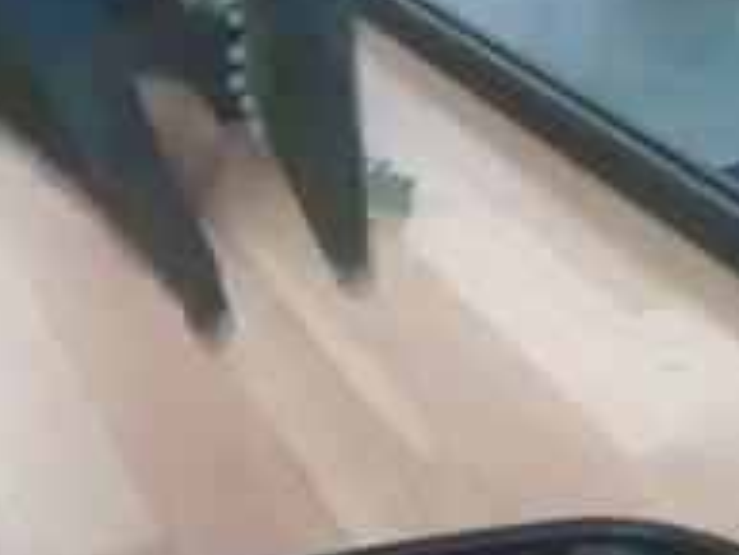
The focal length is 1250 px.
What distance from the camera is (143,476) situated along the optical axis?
35.6 cm

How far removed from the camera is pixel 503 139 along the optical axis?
579 mm

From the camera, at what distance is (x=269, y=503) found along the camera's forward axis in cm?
35.0

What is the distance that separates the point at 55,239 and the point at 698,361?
9.36 inches

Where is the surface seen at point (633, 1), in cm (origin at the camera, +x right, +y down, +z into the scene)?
(63.2, -67.5, 333.7)

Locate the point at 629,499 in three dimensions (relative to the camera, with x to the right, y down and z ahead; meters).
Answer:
(0.071, 0.063, 0.362)

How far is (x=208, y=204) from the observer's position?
512 mm

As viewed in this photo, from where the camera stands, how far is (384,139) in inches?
22.67

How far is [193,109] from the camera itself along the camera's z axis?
50.4cm

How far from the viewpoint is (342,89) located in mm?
244

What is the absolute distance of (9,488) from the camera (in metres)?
0.347

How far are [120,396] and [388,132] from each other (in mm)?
231

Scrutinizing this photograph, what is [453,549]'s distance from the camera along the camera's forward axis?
27.0 cm

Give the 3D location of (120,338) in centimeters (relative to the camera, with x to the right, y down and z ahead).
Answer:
(-8.6, 2.1, 41.9)
